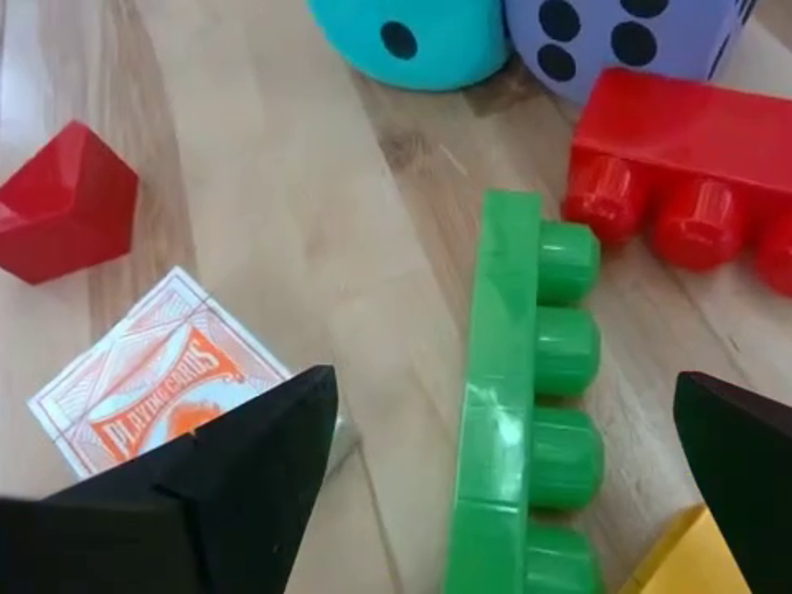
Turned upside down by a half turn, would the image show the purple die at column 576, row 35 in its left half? yes
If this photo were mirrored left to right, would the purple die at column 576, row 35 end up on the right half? no
